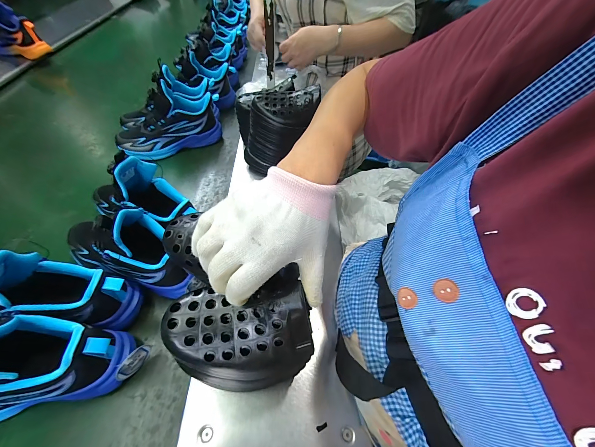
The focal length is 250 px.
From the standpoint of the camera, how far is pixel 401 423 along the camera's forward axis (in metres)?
0.249

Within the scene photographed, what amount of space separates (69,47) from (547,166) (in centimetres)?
160.9

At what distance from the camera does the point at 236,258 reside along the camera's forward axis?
20.3cm

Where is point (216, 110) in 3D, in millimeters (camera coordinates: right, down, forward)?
(-238, -332, 742)

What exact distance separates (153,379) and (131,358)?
50 mm

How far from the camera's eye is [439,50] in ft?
0.755

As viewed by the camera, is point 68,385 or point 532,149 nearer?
point 532,149

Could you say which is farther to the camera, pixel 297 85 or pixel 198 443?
pixel 297 85

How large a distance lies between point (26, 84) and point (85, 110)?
0.584 feet

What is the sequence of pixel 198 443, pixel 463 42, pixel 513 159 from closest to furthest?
pixel 513 159, pixel 463 42, pixel 198 443

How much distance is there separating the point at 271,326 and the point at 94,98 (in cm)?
129.8

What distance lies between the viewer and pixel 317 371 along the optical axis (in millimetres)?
353

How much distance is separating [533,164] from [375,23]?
0.608 metres

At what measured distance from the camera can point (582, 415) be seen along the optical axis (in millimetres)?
121

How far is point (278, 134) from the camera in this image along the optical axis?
20.16 inches

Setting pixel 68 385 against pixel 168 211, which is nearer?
pixel 68 385

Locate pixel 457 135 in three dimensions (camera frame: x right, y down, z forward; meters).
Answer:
(0.129, -0.071, 0.202)

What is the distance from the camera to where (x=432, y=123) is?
0.227 meters

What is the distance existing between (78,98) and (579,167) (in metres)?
1.431

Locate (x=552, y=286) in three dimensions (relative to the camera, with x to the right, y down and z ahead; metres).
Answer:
(0.148, 0.036, 0.146)

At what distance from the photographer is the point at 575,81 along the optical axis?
145 millimetres

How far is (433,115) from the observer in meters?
0.225

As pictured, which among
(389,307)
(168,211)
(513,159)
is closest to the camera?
(513,159)
